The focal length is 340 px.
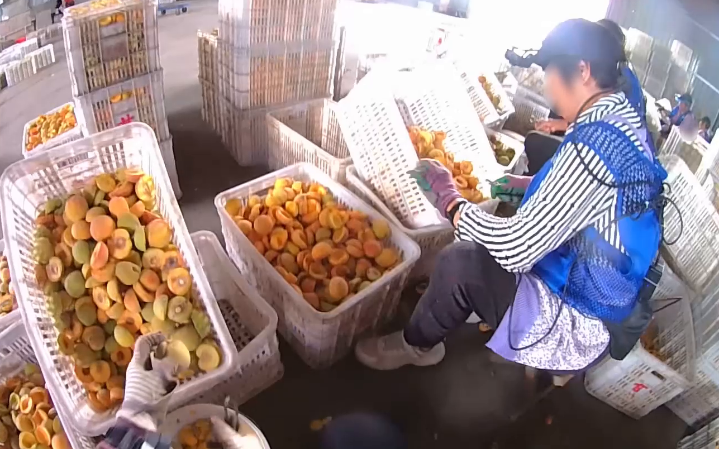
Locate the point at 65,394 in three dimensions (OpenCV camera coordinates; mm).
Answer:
(-502, 295, 366)

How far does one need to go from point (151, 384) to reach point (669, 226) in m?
1.595

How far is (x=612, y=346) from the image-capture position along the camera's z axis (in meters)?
0.577

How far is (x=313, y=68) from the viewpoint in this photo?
1416mm

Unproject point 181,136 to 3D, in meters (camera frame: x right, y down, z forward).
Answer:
(-1.193, -0.595, 2.035)

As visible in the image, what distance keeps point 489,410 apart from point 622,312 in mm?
472

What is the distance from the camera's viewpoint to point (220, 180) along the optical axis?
4.714 ft

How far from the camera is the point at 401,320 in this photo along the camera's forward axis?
107.3 cm

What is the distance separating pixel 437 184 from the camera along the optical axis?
79.0 cm

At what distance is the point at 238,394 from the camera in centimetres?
74.7

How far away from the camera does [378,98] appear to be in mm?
943

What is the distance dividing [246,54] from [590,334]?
57.08 inches

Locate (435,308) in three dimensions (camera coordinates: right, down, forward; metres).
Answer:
(0.152, 0.167, 0.657)

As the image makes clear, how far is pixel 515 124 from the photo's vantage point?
2096mm

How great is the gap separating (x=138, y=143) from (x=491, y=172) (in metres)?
1.058

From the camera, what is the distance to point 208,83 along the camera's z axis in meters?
1.613

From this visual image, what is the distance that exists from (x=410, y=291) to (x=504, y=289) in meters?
0.511

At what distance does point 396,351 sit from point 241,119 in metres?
1.157
